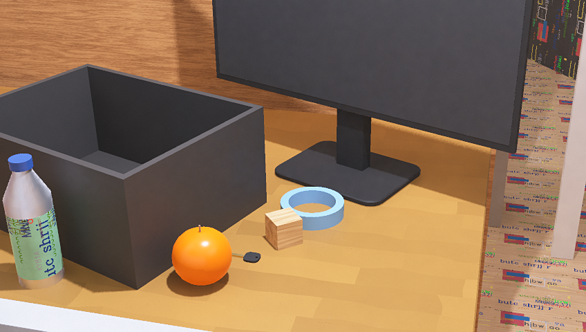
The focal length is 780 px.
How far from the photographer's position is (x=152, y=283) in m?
1.085

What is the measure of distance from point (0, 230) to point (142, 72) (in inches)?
24.83

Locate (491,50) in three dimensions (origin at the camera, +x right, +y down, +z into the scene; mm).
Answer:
(286, -166, 1125)

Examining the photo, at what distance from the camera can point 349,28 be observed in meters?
1.263

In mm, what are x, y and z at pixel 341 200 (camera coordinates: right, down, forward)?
(78, 54, 1243)

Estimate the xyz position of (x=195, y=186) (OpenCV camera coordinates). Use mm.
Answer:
(-141, 29, 1122)

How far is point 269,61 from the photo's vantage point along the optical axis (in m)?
1.394

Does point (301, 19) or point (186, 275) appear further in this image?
point (301, 19)

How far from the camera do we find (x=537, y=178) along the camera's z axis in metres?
2.797

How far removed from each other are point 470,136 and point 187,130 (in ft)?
1.532

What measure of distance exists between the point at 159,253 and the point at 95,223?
9.6cm

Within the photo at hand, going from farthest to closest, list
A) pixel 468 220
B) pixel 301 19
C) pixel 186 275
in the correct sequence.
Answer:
1. pixel 301 19
2. pixel 468 220
3. pixel 186 275

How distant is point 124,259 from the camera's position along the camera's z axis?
3.477ft

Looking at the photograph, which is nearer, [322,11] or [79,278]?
[79,278]

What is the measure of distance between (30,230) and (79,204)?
75 mm

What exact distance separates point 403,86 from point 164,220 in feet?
1.434

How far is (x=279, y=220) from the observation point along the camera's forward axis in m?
1.152

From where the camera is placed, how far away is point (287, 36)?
4.425ft

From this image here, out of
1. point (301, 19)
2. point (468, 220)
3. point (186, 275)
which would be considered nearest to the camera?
point (186, 275)

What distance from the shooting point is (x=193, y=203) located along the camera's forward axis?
1129mm

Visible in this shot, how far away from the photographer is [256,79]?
4.690 ft

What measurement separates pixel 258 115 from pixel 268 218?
165 millimetres
